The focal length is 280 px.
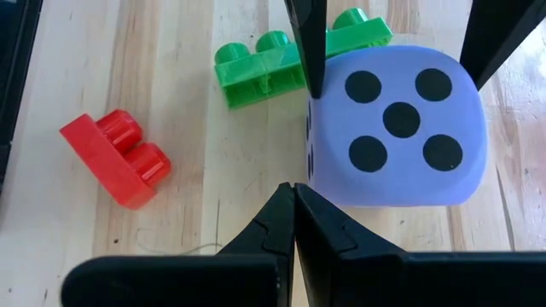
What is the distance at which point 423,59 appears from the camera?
0.135m

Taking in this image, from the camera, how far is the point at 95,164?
0.553 ft

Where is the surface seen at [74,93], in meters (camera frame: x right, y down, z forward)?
(-0.151, -0.046, 0.211)

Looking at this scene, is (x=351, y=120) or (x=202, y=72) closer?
(x=351, y=120)

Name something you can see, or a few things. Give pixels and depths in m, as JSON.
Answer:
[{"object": "red brick", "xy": [119, 158], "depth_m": 0.170}, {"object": "green brick", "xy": [282, 55], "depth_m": 0.191}]

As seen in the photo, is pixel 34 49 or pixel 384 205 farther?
pixel 34 49

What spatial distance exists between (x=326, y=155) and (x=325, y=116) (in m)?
0.019

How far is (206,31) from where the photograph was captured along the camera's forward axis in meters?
0.227

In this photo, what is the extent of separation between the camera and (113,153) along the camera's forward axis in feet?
0.559

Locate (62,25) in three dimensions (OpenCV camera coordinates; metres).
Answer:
(-0.170, -0.104, 0.223)

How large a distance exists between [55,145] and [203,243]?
0.131 metres

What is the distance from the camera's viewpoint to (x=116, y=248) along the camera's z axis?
0.188 meters

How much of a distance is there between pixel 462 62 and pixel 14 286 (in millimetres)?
302

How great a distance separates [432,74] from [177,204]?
173 mm

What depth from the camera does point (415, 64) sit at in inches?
5.31

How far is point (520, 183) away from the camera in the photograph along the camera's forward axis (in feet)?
0.685

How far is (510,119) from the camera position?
220 millimetres
